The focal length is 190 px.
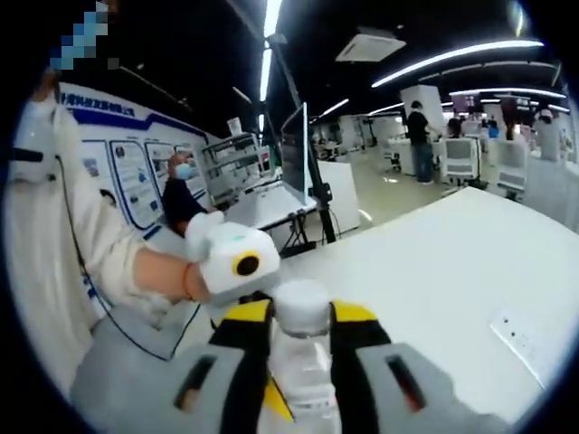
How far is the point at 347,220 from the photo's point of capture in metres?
2.039

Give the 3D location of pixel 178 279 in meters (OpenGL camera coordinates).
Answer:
(-0.171, -0.087, -0.223)

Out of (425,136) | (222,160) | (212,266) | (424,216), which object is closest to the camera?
(212,266)

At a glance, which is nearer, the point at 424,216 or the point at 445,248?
the point at 445,248

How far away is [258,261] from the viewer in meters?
0.161

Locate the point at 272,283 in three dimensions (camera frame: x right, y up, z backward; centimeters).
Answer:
(-2.7, -6.7, -19.0)

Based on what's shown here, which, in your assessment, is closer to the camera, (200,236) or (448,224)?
(200,236)

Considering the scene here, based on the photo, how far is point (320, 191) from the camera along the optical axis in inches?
23.85

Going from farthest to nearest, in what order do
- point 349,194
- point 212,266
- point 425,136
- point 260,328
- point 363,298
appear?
point 425,136 > point 349,194 > point 363,298 > point 212,266 > point 260,328

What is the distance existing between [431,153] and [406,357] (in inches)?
140.26

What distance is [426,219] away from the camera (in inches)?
20.28

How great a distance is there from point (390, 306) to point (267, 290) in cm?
24.0

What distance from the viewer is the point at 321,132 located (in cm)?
506.4

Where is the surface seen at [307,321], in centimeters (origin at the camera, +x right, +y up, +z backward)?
(0.6, -6.4, -10.6)

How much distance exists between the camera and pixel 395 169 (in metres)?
3.998

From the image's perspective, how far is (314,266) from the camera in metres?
0.477

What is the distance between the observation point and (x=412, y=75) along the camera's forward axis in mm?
3427

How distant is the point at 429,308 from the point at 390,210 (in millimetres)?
2347

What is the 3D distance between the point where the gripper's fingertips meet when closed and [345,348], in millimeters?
62

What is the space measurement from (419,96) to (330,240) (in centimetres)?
592.4

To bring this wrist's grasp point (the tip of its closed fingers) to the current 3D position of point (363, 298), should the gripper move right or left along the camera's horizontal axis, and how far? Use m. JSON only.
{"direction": "right", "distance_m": 0.115}

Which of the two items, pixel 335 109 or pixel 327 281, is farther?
pixel 335 109

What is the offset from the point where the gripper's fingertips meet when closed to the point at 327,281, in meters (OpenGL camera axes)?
(0.056, -0.085, -0.282)

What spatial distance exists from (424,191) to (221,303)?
10.867 ft

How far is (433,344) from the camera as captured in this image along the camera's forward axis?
7.25 inches

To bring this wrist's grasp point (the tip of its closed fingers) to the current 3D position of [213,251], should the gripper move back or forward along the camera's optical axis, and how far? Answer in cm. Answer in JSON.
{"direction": "forward", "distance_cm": 1.9}

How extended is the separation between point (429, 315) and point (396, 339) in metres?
0.075
